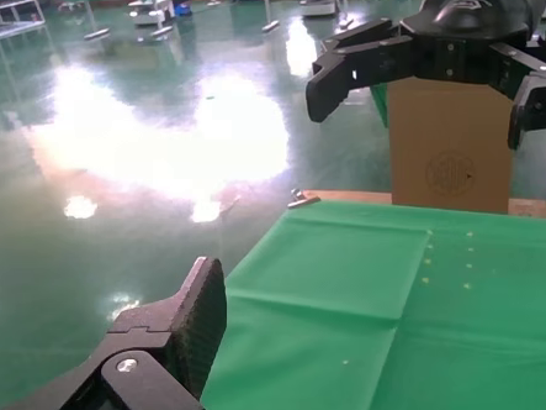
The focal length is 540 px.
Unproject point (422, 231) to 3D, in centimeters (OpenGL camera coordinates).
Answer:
(28.9, -5.0, -100.6)

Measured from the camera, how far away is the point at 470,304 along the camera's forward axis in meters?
0.813

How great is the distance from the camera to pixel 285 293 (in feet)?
2.879

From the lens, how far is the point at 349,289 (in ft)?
2.865

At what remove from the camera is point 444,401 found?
2.153 ft

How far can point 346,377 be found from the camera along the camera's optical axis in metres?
0.710

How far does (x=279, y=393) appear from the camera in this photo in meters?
0.700

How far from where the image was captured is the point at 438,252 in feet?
3.076

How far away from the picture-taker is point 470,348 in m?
0.730

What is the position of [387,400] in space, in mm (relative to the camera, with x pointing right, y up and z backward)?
(149, -255, -669)

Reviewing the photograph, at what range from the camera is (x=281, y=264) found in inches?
37.22

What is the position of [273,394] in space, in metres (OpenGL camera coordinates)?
(0.001, -0.249, -0.698)
